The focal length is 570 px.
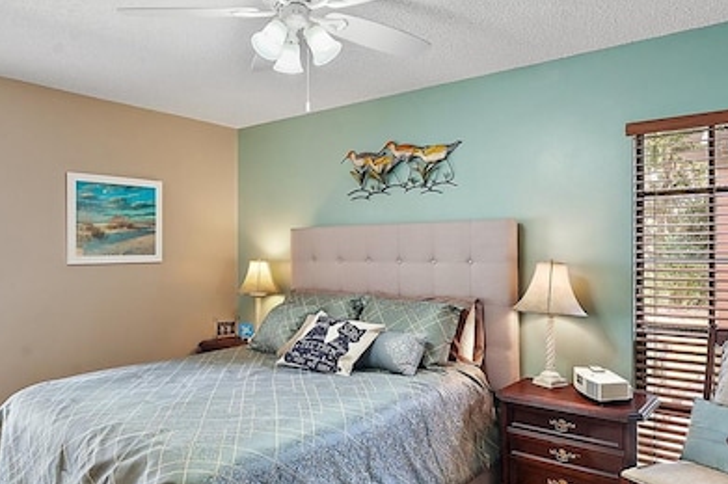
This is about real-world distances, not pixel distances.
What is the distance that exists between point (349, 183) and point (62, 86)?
2048mm

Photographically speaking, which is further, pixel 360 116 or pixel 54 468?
pixel 360 116

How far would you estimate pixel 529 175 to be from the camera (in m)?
3.47

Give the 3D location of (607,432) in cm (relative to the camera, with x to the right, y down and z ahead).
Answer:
(112, 89, 271)

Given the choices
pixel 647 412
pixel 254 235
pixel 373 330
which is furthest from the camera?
pixel 254 235

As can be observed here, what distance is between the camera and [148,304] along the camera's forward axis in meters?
4.21

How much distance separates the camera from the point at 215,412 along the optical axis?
2.22m

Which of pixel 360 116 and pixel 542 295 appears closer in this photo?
pixel 542 295

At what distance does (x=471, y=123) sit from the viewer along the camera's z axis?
3.69 m

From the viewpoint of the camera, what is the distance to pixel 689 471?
2426mm

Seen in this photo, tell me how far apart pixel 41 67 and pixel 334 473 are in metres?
2.87

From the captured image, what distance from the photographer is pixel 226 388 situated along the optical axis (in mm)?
2618

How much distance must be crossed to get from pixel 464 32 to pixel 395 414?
190 centimetres

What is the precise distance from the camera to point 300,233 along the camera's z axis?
14.4 ft

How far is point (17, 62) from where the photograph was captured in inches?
125

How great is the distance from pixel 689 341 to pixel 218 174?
3.56 metres

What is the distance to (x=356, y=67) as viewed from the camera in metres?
3.45

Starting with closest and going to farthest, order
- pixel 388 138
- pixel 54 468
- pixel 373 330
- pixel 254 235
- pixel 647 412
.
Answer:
pixel 54 468
pixel 647 412
pixel 373 330
pixel 388 138
pixel 254 235

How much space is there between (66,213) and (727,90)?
152 inches

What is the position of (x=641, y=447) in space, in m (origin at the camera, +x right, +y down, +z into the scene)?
(1.46, 1.09, 3.11)

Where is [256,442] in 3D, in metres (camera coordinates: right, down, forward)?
(-0.38, 0.69, 1.93)

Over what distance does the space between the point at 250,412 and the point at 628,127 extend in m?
2.42

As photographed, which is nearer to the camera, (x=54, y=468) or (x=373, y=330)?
(x=54, y=468)
